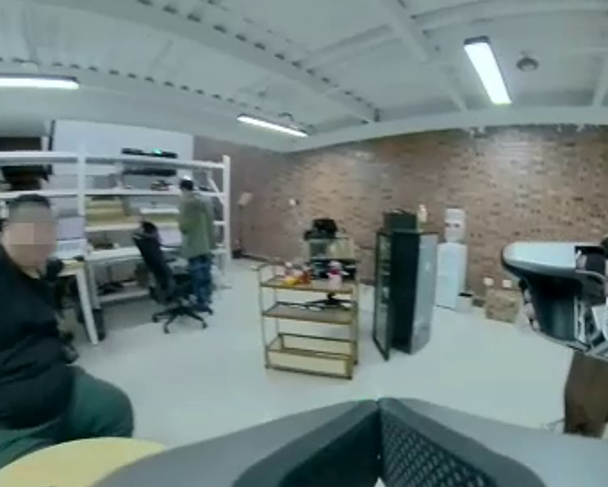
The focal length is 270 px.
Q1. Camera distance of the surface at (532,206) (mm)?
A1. 3597 millimetres.

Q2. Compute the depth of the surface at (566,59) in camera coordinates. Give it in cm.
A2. 216.9 centimetres.

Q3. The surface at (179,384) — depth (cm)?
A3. 258.9 centimetres.

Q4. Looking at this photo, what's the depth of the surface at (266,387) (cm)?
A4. 251.3 centimetres.

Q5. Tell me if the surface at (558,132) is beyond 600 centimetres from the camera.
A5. No.

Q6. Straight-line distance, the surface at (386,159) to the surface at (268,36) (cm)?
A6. 364.8 centimetres.

